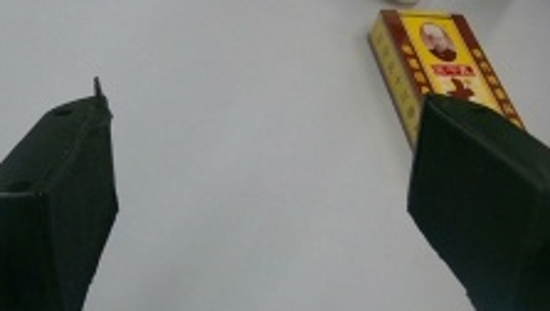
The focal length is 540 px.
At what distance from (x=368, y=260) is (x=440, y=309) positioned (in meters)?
0.04

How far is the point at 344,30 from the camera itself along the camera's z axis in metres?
0.35

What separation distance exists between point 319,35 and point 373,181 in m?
0.11

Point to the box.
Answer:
(447, 67)

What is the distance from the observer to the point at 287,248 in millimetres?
245

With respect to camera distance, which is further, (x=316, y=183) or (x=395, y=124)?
(x=395, y=124)

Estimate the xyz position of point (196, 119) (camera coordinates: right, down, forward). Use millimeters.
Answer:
(-41, -18, 274)

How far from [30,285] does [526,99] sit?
0.35 m

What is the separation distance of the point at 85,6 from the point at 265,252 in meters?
0.18

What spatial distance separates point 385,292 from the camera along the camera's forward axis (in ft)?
0.81

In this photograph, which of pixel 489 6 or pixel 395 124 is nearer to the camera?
pixel 395 124

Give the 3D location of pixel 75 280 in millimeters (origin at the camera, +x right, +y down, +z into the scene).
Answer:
(-32, 20, 83)

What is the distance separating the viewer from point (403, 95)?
310mm

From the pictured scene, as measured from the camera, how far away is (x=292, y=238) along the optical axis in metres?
0.25

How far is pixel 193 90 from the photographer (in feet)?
0.94

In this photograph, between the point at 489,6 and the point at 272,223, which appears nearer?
the point at 272,223

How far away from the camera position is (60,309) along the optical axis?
0.256 feet

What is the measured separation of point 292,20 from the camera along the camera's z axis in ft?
1.12
